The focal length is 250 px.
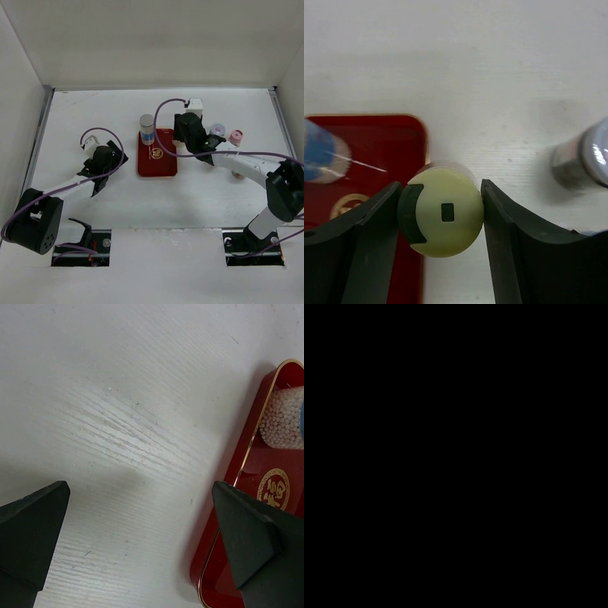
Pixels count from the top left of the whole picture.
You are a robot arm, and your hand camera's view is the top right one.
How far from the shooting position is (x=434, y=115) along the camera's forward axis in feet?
0.999

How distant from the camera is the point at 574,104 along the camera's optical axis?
0.989 ft

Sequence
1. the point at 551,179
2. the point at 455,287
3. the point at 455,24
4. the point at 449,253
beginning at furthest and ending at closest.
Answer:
the point at 455,24 > the point at 551,179 > the point at 455,287 > the point at 449,253

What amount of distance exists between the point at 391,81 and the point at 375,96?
0.027 m

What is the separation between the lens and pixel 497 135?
11.68 inches

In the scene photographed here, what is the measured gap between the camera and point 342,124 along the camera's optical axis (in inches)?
11.88

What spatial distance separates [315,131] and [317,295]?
0.200 meters

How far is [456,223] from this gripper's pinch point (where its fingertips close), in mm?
35

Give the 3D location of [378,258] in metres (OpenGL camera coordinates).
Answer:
(-0.029, -0.040, -0.092)

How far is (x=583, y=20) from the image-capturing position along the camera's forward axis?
0.325 m

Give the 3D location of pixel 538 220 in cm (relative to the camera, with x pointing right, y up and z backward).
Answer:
(2.8, -2.3, -8.5)

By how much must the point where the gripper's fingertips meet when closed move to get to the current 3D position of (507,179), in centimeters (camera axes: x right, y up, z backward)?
(6.6, -1.1, -13.7)

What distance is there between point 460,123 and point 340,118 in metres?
0.142

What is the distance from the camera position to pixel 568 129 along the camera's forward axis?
29.5cm

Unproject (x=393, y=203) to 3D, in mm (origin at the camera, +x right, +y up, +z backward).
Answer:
(-30, -24, -118)

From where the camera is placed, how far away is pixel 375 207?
0.099 metres

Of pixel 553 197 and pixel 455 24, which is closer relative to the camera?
pixel 553 197

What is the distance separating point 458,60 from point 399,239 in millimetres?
229

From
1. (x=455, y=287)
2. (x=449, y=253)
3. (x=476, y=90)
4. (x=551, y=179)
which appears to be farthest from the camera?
(x=476, y=90)

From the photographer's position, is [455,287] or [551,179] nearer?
[455,287]

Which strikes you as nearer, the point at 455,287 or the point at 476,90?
the point at 455,287

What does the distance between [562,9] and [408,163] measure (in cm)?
28.4

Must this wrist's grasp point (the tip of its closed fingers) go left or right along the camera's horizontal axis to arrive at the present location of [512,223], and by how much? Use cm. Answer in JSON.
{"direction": "right", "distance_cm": 2.7}

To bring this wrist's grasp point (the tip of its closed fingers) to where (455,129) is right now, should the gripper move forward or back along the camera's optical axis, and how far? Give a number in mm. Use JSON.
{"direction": "forward", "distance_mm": 151}

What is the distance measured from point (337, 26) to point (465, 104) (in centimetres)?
21.1

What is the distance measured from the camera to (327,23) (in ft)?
1.110

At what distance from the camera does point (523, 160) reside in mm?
289
